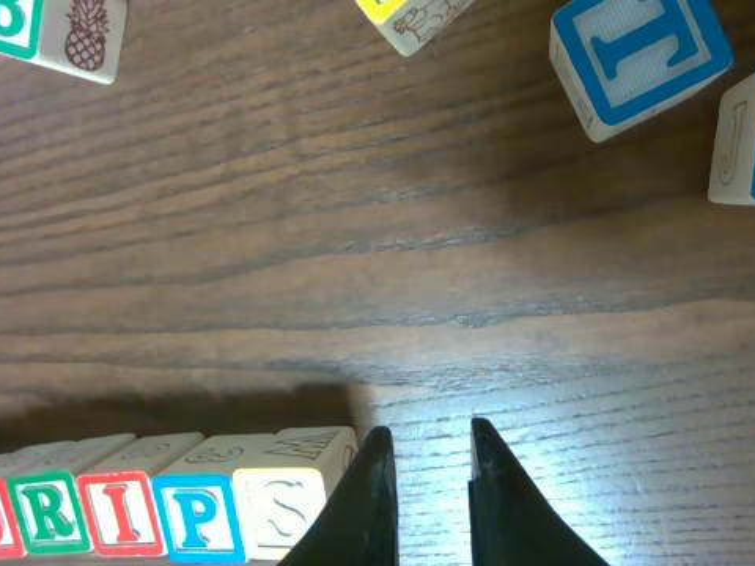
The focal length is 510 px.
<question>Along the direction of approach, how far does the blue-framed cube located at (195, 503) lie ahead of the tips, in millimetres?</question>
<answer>around 44 millimetres</answer>
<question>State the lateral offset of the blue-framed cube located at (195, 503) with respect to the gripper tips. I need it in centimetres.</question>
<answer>7.0 centimetres left</answer>
